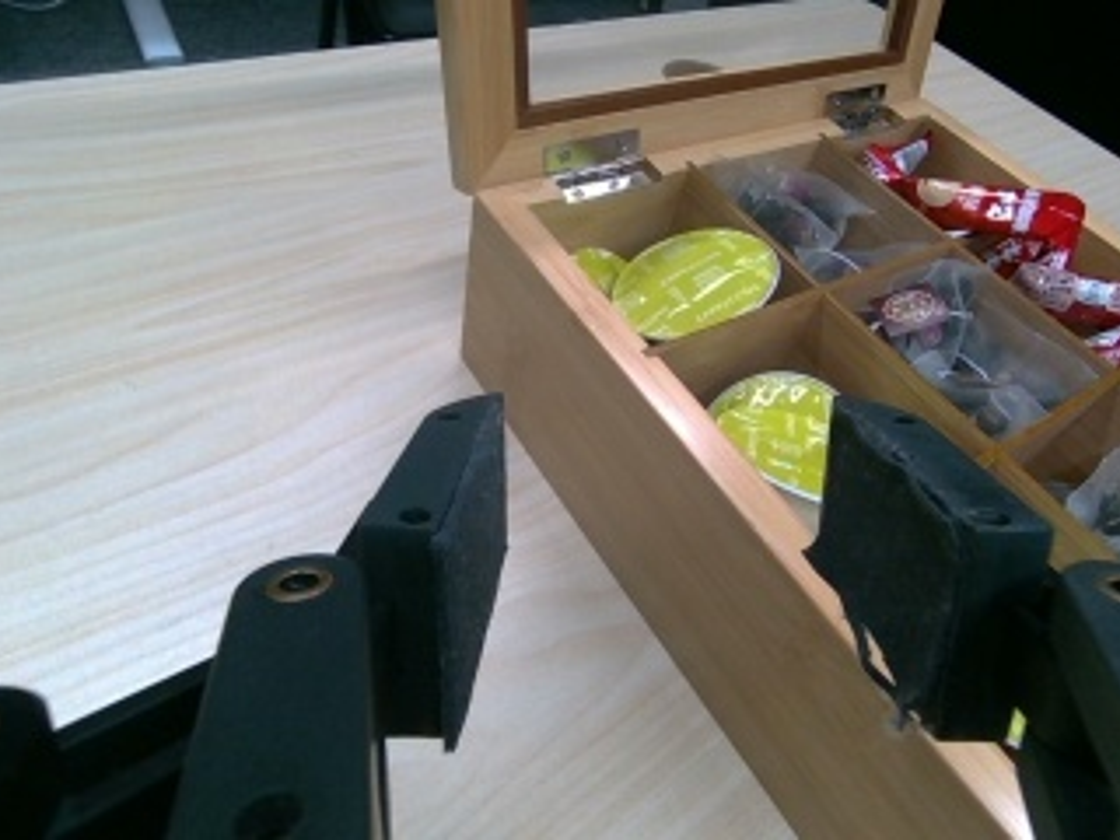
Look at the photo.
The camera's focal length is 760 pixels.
- Where the hinge at column 593, row 166 currently is, that's where the box at column 698, row 530 should go; what's the move in the camera's left/right, up/down and forward/back directions?
1: 2.7 cm to the right, then 11.4 cm up, then 6.2 cm forward
2: 2.7 cm to the right, then 11.4 cm down, then 6.2 cm forward
3: 2.7 cm to the left, then 11.4 cm up, then 6.2 cm forward
4: 2.7 cm to the left, then 11.4 cm down, then 6.2 cm forward
- 3
- Would you say the hinge is wider than 5 cm?
1: No
2: Yes
- 1
